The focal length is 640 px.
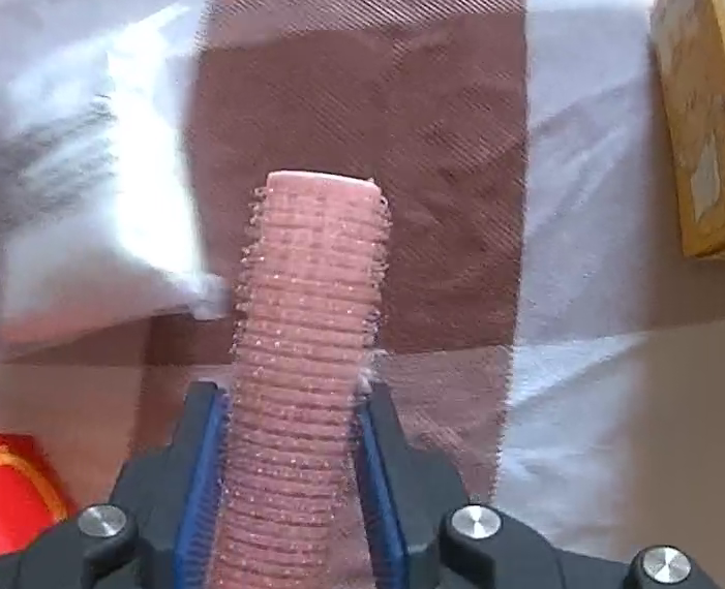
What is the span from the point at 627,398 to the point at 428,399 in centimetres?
5.6

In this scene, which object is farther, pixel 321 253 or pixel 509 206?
pixel 509 206

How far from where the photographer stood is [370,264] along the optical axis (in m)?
0.114

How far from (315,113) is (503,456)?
0.376 feet

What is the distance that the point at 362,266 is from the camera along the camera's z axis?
11.3 centimetres

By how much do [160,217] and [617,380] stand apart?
0.132 m

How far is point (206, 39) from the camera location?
0.196m

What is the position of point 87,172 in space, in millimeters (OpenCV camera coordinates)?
(-73, -32, 157)

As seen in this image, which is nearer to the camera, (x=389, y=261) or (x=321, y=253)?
(x=321, y=253)

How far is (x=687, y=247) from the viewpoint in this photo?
165 mm

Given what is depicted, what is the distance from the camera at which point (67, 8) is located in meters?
0.206

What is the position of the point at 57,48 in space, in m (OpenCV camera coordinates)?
(-0.113, -0.091, 0.204)

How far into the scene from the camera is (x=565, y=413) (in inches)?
6.61

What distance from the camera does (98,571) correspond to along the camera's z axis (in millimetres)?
71

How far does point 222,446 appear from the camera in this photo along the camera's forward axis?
112 mm

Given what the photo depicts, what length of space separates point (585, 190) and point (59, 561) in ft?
0.526

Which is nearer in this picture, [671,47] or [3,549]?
[3,549]
